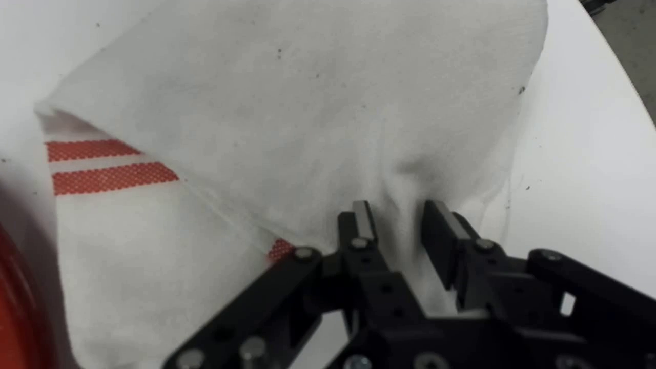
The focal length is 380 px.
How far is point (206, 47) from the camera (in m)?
0.162
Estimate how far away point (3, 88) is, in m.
0.161
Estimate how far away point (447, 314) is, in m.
0.171
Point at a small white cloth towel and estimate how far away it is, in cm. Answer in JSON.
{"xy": [263, 110], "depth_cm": 16.8}
